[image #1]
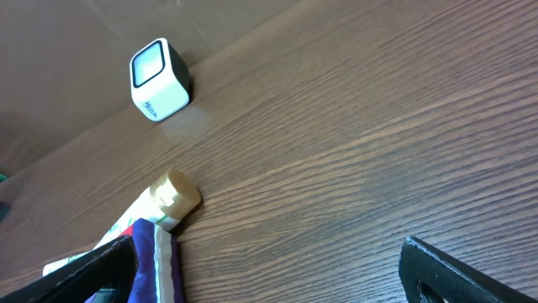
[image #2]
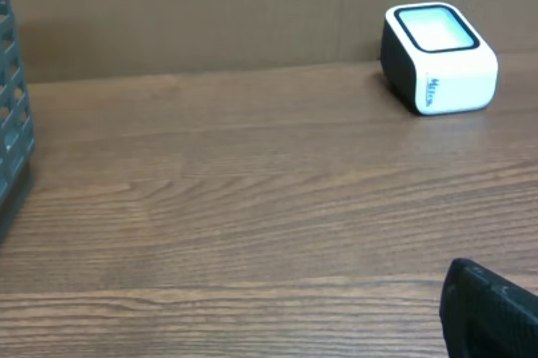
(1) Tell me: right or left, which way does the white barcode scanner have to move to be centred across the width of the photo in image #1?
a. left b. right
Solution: b
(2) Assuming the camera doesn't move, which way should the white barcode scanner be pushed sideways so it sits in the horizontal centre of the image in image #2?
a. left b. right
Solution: a
